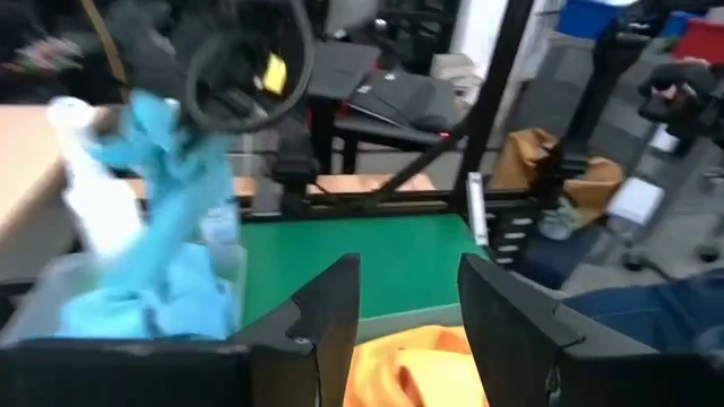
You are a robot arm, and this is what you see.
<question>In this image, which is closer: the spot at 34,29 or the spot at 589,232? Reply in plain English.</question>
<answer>The spot at 589,232 is nearer.</answer>
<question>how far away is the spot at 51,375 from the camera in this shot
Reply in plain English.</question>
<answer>Roughly 3.6 centimeters.</answer>
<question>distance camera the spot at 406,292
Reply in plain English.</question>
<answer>Maybe 62.5 centimeters.</answer>
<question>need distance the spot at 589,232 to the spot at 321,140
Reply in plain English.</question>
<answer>Somewhere around 99.8 centimeters.</answer>
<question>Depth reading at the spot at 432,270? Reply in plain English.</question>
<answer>67.4 centimeters, roughly.</answer>
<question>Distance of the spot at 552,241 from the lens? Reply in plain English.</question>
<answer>Roughly 122.8 centimeters.</answer>
